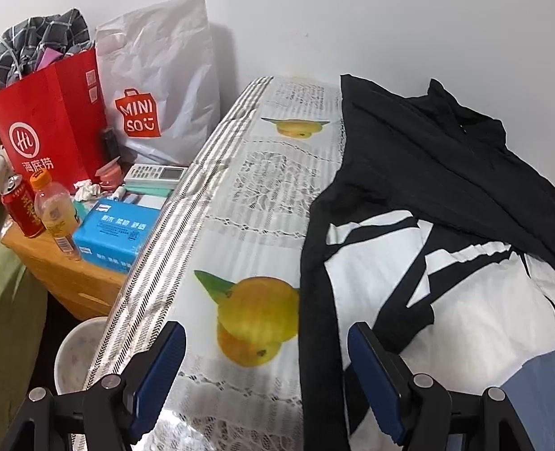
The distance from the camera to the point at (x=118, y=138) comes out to 18.6 in.
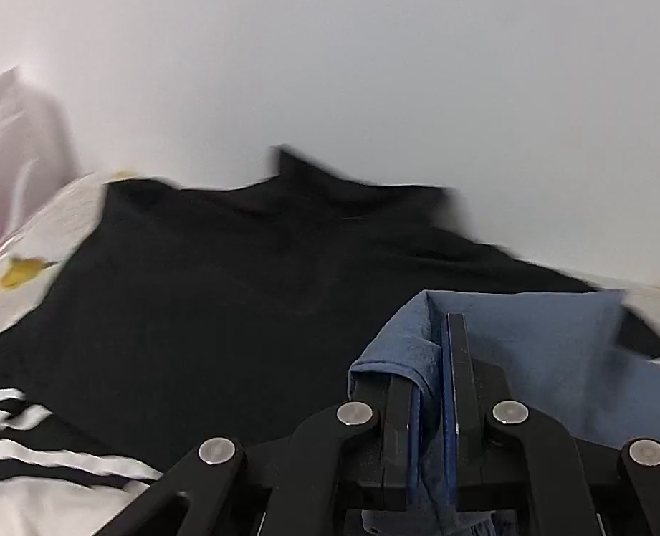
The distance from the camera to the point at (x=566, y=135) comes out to 16.0 in.
